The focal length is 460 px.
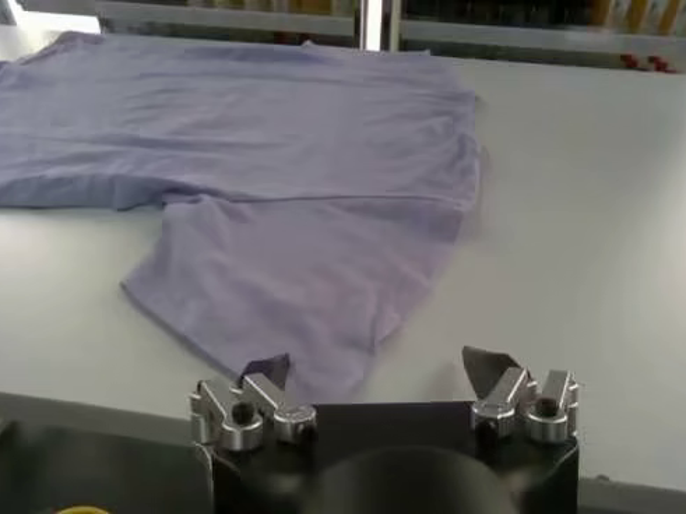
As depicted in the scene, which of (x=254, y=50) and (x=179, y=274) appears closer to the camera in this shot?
(x=179, y=274)

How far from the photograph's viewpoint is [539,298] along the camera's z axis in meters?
0.29

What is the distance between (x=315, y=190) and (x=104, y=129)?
23.6cm

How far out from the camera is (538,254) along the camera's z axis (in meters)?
0.32

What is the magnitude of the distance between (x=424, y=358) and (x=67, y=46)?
67.7cm

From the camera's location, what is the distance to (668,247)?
327mm

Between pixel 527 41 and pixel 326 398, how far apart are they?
3.510 feet

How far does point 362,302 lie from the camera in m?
0.28

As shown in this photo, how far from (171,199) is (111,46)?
1.400 feet

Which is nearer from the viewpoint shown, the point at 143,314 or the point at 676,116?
the point at 143,314

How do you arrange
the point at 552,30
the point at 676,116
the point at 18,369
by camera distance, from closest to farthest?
the point at 18,369 < the point at 676,116 < the point at 552,30

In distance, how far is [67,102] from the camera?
1.691 ft

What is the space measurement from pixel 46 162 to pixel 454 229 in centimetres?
34.6

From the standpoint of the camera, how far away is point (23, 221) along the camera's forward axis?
35.2cm

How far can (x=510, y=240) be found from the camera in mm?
334

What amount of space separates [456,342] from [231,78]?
453 mm

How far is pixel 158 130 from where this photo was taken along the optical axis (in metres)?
0.46

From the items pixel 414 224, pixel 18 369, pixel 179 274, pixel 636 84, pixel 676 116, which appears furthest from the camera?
pixel 636 84

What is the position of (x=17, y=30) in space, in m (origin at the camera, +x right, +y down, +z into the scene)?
(-0.484, -0.338, 0.719)

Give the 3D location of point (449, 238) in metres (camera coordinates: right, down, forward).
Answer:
(0.078, -0.014, 0.335)

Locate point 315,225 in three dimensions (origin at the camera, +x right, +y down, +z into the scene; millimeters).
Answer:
(-20, -23, 343)

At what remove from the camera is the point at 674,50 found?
0.98 m

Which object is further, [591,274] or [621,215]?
[621,215]
